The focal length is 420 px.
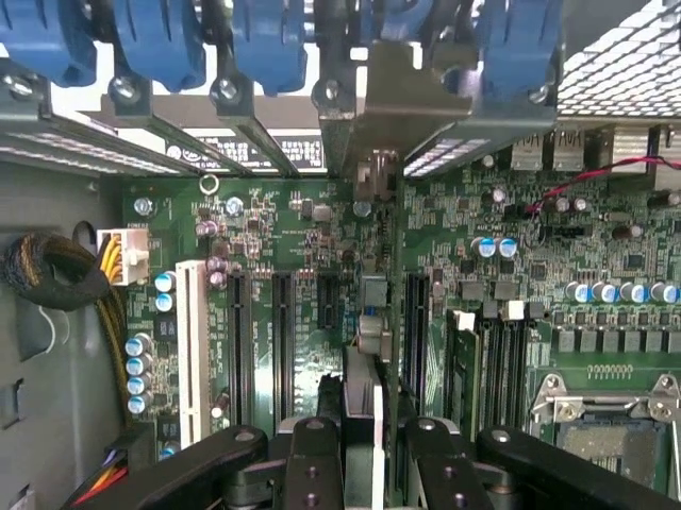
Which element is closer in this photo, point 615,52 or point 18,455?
point 615,52

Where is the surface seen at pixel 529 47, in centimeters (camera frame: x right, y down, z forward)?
(3.2, -3.5, 6.9)

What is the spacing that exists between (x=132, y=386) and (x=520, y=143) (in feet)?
0.661

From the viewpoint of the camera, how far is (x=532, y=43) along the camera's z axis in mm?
69

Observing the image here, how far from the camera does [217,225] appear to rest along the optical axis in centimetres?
19.3

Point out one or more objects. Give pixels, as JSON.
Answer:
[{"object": "gpu", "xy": [370, 319]}]

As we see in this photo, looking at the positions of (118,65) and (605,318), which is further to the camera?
(605,318)

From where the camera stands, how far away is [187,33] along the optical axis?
0.070 m

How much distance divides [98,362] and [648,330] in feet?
0.829

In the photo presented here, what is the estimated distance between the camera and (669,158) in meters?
0.163

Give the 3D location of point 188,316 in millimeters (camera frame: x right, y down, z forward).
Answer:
(-67, 25, 186)

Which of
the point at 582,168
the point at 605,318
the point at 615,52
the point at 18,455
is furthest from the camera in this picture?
the point at 605,318

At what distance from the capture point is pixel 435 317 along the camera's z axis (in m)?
0.197

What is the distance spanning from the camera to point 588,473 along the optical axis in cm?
8.4

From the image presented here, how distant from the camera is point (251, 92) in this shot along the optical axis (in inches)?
3.23

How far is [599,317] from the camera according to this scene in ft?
0.645

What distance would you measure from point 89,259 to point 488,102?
0.154 metres

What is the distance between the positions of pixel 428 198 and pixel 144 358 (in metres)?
0.151
